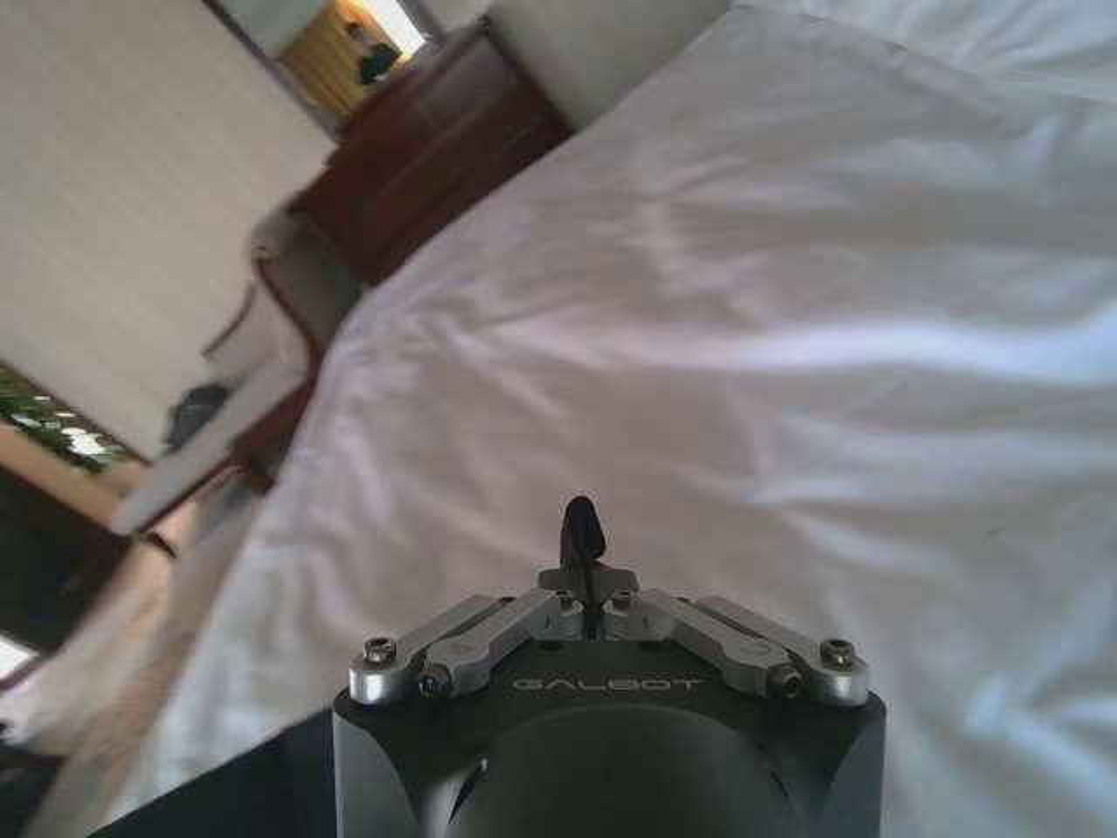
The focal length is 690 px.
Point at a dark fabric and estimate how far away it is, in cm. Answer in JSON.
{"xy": [199, 405], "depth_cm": 362.8}
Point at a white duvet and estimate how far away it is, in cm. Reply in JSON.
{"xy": [793, 315], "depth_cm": 48.5}
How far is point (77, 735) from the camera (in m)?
2.90
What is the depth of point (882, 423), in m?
0.40
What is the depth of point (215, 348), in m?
3.67
